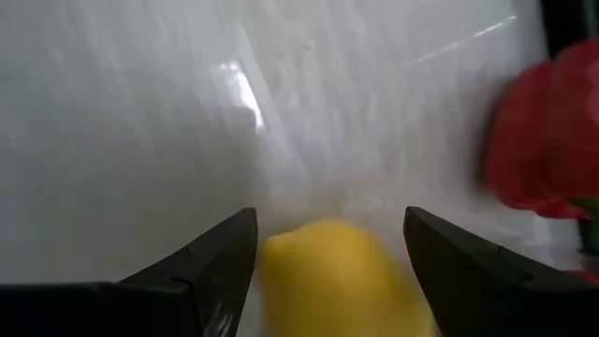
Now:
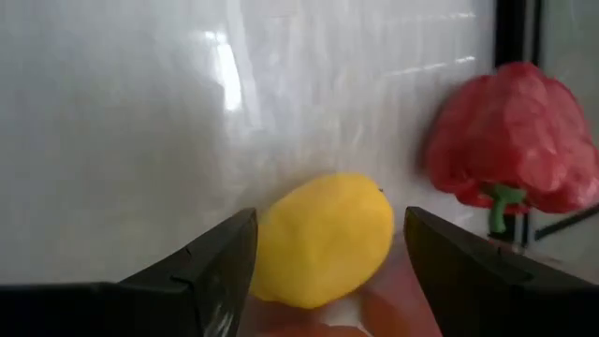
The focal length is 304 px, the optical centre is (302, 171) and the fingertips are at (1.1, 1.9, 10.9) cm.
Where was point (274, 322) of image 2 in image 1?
out of view
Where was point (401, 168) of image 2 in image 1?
[459, 186]
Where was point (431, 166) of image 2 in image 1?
[497, 179]
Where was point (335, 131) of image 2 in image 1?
[376, 163]
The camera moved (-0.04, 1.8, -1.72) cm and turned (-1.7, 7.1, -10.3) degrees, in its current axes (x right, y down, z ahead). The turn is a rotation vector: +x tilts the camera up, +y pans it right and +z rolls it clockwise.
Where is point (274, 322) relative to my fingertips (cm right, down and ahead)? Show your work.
Same point in image 1: out of view, so can't triangulate
Depth ≈ 15.3 cm
Right of the camera = (x - centre x) × depth / focal length = (274 - 302) × 15.3 / 304 = -1.4 cm
Down from the camera = (y - centre y) × depth / focal length = (322 - 171) × 15.3 / 304 = 7.6 cm
From the fingertips = (right, down, depth) - fingertips = (-1.4, 7.6, 15.3) - (1.1, 1.9, 10.9) = (-2.5, 5.7, 4.4) cm
Between the fingers? no
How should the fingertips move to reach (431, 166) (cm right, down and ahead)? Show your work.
Same point in image 1: (497, 179)
Lens distortion: small
Corrected for the turn = (497, 179) rotated by (1.7, -7.1, 10.3) degrees = (444, 199)
Parallax in y = 199 - 166 = 33 px
Pixels from centre = 199 - 171 = 28 px
Depth = (focal length × move down - pixels from centre × move ahead) / parallax = (304 × 1.8 - 28 × (-1.72)) / 33 = (547.2 - (-48.16)) / 33 = 595.36 / 33 = 18.0 cm
Right of the camera = (x - centre x) × depth / focal length = (431 - 302) × 18.0 / 304 = 7.6 cm
Down from the camera = (y - centre y) × depth / focal length = (166 - 171) × 18.0 / 304 = -0.3 cm
From the fingertips = (right, down, depth) - fingertips = (7.6, -0.3, 18.0) - (1.1, 1.9, 10.9) = (6.5, -2.2, 7.1) cm
Between the fingers? no
